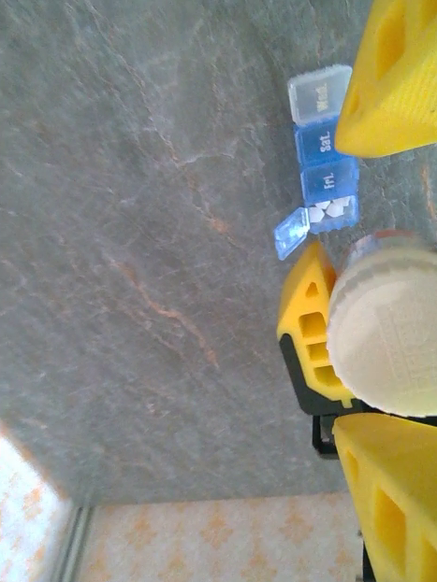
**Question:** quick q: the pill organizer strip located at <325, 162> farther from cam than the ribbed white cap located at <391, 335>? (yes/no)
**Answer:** Yes.

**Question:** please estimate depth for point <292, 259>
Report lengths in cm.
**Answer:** Roughly 33.6cm.

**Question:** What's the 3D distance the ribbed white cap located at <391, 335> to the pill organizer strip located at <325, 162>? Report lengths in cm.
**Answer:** Roughly 19.7cm.

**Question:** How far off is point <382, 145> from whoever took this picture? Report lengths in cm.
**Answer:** Roughly 8.7cm.

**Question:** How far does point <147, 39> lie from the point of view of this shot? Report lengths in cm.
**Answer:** Roughly 23.1cm.

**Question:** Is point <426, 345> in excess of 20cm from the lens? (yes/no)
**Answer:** No.

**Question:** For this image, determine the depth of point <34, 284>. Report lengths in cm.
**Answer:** Roughly 35.5cm.

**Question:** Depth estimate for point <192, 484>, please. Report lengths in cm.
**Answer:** Roughly 61.7cm.

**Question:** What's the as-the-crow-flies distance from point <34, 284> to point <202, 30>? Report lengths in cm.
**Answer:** Roughly 26.6cm.

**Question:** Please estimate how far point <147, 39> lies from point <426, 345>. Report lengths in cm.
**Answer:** Roughly 24.5cm.

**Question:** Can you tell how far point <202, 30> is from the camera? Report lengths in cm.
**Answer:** Roughly 22.8cm.

